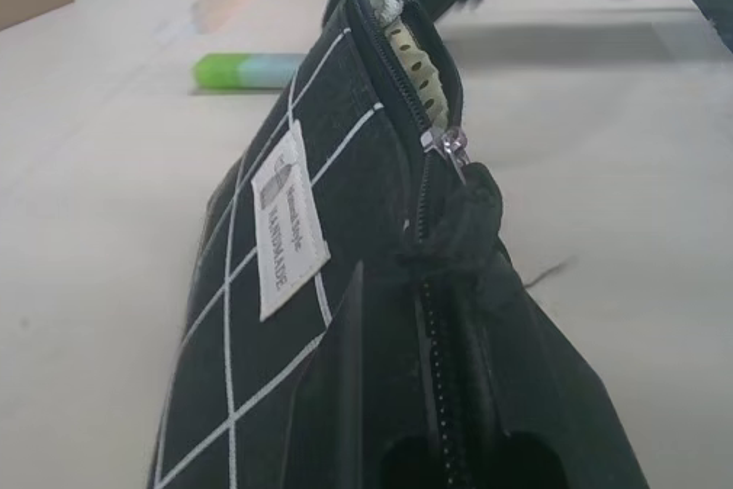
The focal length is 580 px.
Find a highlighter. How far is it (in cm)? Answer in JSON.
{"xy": [251, 68], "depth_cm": 35.7}
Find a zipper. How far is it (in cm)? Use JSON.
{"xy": [449, 318], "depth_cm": 6.9}
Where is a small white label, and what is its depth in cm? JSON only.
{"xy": [291, 218], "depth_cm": 14.5}
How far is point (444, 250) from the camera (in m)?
0.078
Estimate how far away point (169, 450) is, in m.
0.144
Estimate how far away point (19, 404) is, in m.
0.195
